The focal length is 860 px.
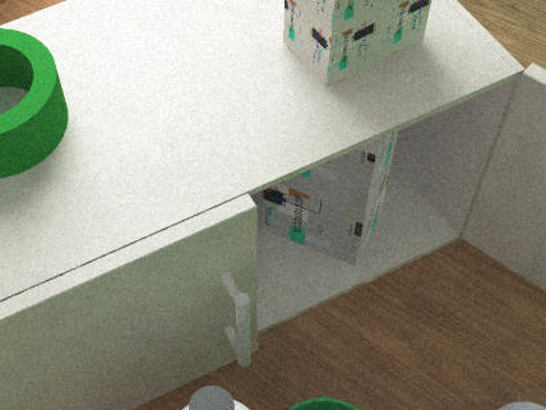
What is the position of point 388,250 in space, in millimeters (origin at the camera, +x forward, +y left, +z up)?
(877, -114, -46)

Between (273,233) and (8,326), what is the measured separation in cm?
36.4

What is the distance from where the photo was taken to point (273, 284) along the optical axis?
2.797 feet

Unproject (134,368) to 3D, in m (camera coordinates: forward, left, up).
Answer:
(0.718, 0.116, -0.138)

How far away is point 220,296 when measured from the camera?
698 millimetres

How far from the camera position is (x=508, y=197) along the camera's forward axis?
0.804 metres

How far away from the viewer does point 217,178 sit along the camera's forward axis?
635 millimetres

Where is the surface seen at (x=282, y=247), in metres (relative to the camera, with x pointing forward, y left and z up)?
(0.877, -0.009, -0.043)

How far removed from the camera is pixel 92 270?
0.589 metres

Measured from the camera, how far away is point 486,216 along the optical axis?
0.842 m

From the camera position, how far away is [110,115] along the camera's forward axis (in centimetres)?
66.9

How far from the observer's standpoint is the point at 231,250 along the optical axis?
65.1cm

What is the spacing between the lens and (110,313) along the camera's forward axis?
63.1 cm
